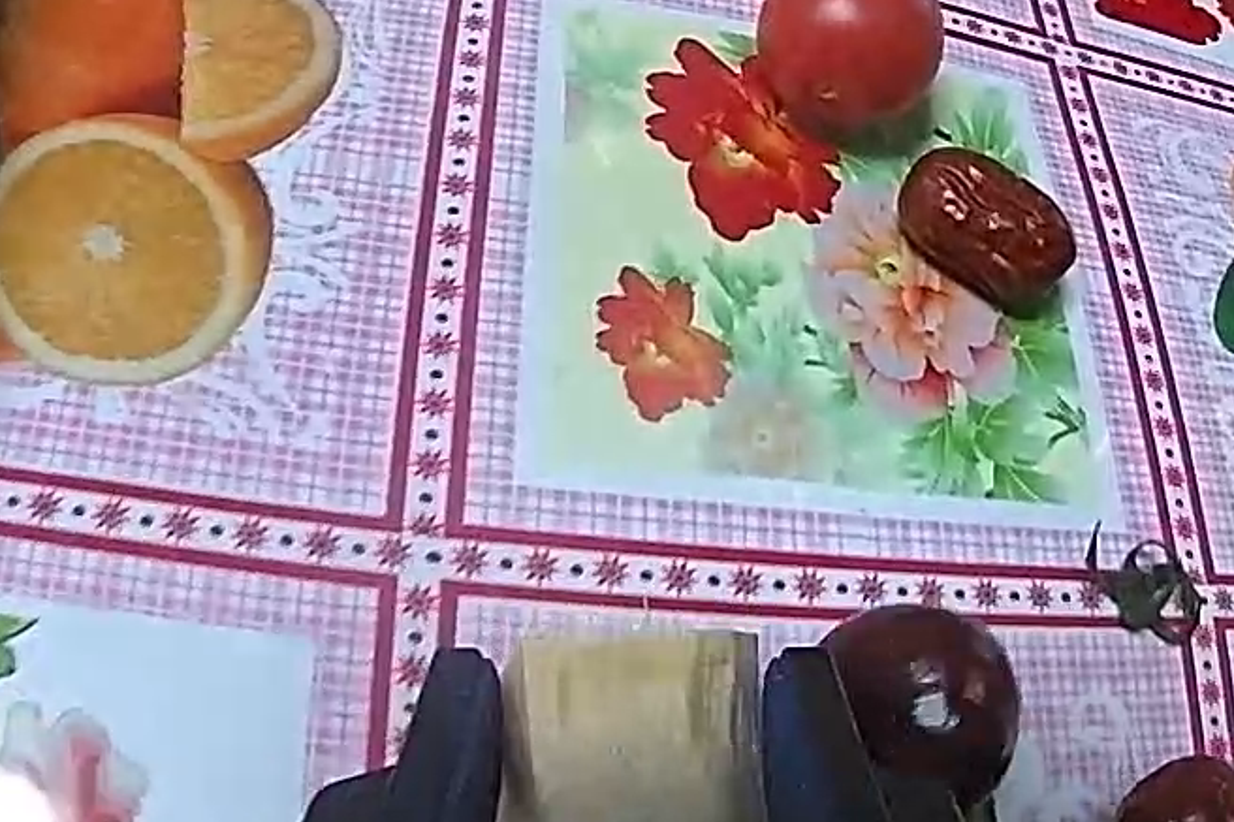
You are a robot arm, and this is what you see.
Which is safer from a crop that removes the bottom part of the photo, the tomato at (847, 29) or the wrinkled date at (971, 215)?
The tomato
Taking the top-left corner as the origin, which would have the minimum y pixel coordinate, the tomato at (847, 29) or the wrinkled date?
The tomato
